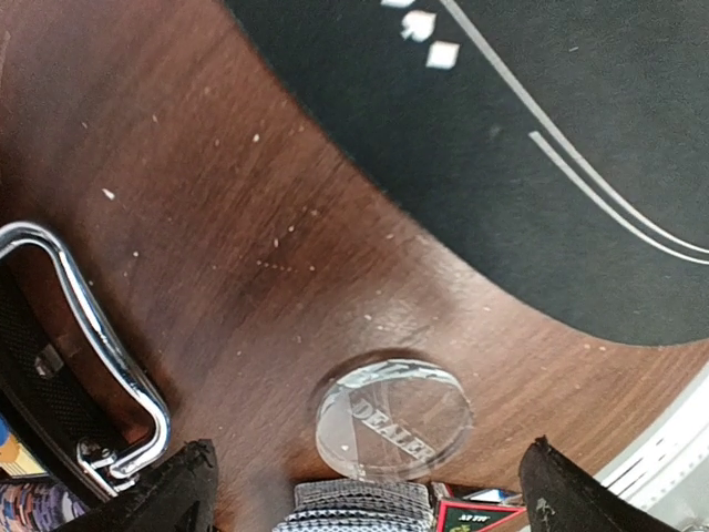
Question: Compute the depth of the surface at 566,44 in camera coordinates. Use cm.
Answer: I'd estimate 8.8 cm.

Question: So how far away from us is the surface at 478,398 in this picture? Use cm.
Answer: Close to 14.1 cm.

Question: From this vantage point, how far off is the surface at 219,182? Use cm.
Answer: 10.0 cm from the camera.

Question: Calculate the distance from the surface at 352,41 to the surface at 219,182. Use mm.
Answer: My estimate is 54 mm.

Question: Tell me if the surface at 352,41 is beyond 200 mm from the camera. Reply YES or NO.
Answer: NO

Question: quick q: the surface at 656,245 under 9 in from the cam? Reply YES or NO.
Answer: YES

